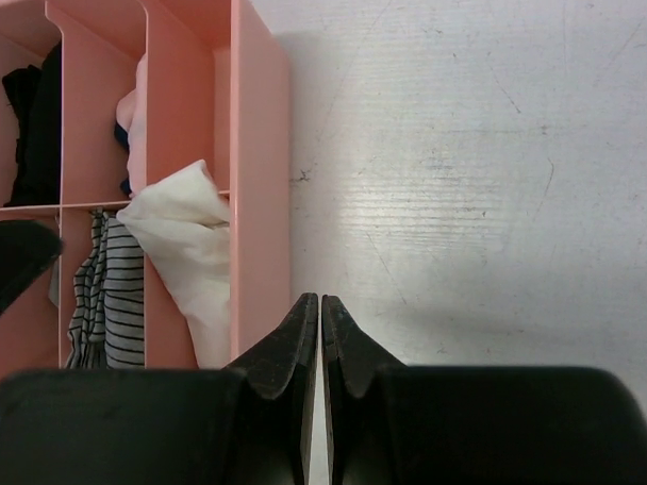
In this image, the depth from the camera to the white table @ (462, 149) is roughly 9.3 in.
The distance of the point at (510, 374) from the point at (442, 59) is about 9.5 in.
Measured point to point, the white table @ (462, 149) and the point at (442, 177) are 0.7 in apart.
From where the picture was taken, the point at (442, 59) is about 9.4 in away.
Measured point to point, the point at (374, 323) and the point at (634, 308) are 5.2 in apart.
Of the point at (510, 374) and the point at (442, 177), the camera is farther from the point at (442, 177).
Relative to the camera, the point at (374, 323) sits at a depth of 9.7 in.
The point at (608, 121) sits 8.4 in from the camera.
